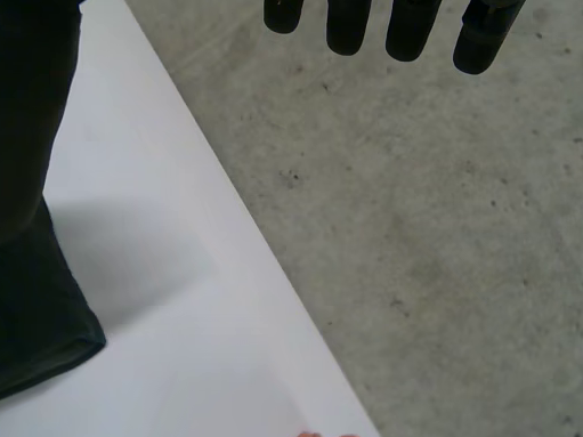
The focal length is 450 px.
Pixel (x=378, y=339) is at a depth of 58.2 centimetres.
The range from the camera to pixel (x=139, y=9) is 59.5 centimetres.
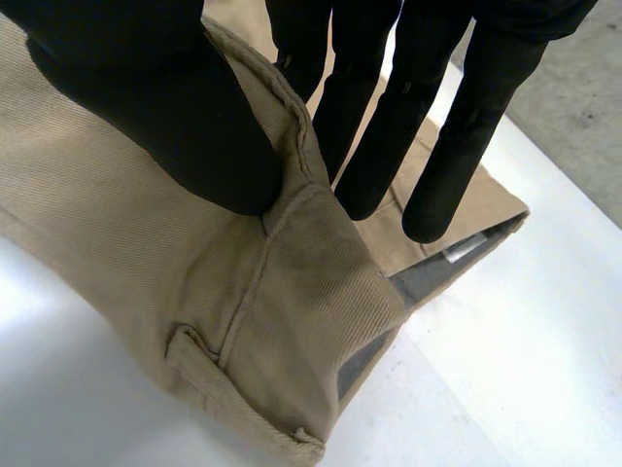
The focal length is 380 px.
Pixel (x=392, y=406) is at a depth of 18.3 centimetres.
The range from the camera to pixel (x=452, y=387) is 20.8 centimetres.
